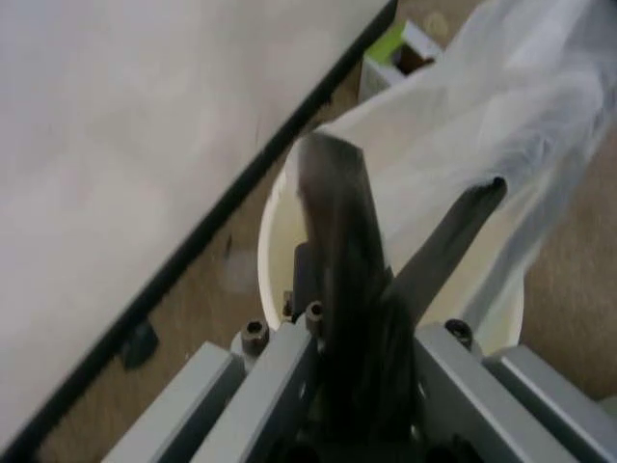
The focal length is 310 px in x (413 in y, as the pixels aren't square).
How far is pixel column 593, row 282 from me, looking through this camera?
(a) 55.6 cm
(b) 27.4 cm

(a)

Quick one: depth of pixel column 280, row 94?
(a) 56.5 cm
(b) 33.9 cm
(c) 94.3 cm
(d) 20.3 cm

(a)

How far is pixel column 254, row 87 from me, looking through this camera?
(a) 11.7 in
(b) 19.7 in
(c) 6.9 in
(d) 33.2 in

(b)

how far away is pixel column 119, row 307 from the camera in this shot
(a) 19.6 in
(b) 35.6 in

(a)

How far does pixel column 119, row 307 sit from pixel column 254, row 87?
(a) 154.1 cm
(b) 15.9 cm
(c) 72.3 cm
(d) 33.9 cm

(d)

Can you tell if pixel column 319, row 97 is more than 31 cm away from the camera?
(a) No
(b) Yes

(b)

